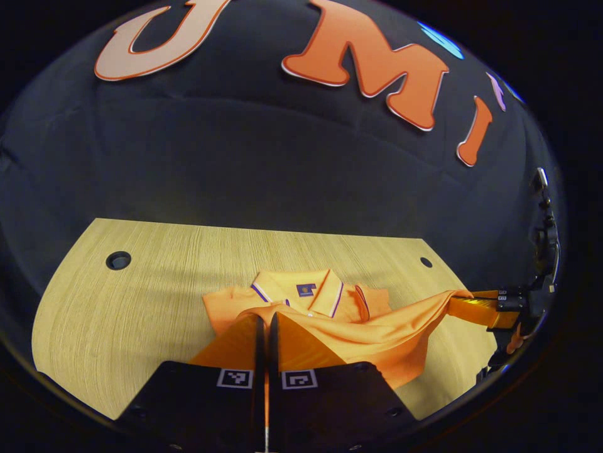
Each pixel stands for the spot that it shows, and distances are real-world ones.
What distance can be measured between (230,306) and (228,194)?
10.27 inches

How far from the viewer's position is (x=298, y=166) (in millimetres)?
402

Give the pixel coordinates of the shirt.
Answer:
[342,340]

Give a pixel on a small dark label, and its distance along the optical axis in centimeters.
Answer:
[306, 290], 36.3 centimeters

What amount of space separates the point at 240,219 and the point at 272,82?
1.153ft

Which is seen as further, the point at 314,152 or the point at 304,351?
the point at 314,152

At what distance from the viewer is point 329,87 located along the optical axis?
29.6 centimetres

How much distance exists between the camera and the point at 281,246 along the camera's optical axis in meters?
0.467

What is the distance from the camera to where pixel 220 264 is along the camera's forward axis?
14.20 inches

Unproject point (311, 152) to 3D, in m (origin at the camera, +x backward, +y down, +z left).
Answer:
(-0.386, -0.170, -0.026)

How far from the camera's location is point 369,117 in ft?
1.167

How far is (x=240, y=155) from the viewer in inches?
13.91

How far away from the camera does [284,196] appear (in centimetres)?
44.6

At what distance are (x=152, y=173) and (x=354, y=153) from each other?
17.09 inches

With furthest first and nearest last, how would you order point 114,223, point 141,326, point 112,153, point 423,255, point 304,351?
point 423,255 > point 114,223 > point 112,153 > point 141,326 > point 304,351

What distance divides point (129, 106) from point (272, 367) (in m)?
0.469

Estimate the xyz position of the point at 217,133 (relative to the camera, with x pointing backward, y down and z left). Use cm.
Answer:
(-31.0, -19.7, 14.7)

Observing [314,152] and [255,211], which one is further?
[255,211]

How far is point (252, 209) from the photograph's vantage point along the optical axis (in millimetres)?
448
